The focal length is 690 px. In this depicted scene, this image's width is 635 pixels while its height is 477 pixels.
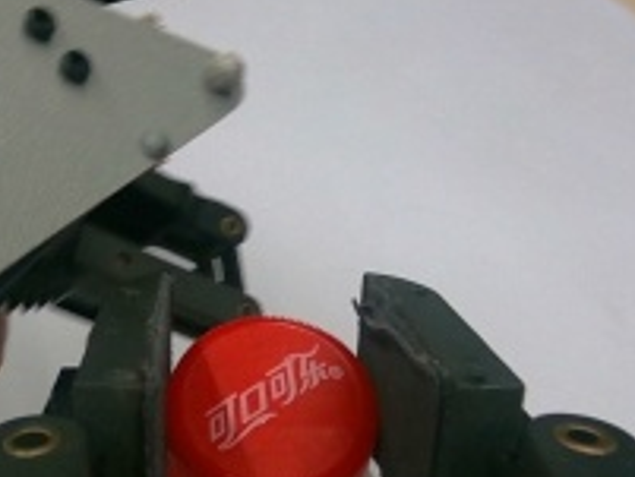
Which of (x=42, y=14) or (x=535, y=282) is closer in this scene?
(x=42, y=14)

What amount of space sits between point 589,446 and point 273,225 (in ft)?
0.95

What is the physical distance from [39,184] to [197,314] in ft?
0.26

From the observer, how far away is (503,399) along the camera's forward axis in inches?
2.94

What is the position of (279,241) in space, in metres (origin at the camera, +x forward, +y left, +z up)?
(0.349, 0.020, -0.002)

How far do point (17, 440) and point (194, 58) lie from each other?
62 millimetres

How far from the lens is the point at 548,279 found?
351 millimetres

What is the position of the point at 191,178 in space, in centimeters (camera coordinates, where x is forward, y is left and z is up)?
(37.3, 7.0, 3.3)

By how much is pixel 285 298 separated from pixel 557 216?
15.1 centimetres

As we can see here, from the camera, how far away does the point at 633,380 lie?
0.32m

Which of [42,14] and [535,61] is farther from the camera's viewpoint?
[535,61]

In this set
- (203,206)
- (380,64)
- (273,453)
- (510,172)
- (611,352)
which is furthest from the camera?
(380,64)

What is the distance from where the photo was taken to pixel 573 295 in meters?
0.35

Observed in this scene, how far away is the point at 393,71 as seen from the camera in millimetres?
447

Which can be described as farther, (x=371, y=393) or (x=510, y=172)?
(x=510, y=172)

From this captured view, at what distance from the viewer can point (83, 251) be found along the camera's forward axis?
0.467 feet

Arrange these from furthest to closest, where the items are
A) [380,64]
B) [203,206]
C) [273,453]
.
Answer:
[380,64] → [203,206] → [273,453]

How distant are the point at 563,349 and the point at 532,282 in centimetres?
3.7

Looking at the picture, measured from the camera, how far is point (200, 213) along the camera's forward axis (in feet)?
0.54

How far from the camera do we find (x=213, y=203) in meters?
0.17

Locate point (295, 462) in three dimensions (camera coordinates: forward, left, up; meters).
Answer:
(0.082, 0.003, -0.027)

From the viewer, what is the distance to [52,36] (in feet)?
0.29

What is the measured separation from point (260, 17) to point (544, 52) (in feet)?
0.60
